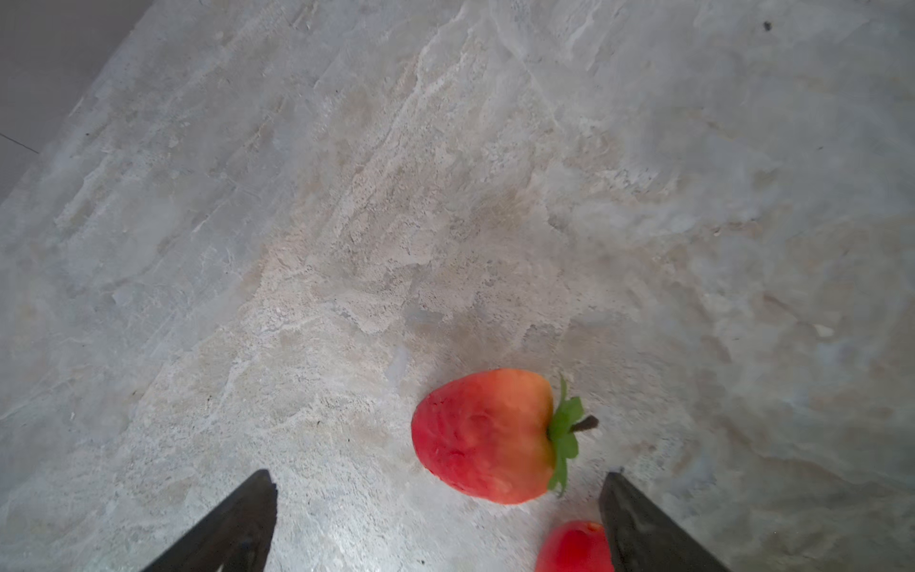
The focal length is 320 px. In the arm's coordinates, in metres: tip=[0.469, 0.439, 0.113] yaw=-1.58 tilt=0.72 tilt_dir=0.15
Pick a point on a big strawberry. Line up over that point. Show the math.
Big strawberry: pixel (493, 442)
Spot straight below the gripper: (463, 448)
Error right in the picture ~ 0.014 m
Error up in the picture ~ 0.003 m
Picture right, in the arm's axes = (cos(yaw), sin(yaw)) = (cos(-1.58), sin(-1.58)) = (-0.009, -1.000)
Picture up, in the arm's axes = (-sin(yaw), cos(yaw)) = (1.000, -0.009)
Move = error right * picture right + error up * picture up = 0.014 * (-0.009, -1.000) + 0.003 * (1.000, -0.009) = (0.003, -0.014) m
New position = tip + move = (0.469, 0.439) + (0.003, -0.014) = (0.472, 0.425) m
Length of the move = sqrt(0.003**2 + (-0.014)**2) = 0.014 m
Lined up already (within 0.02 m)? 0.014 < 0.02, so yes
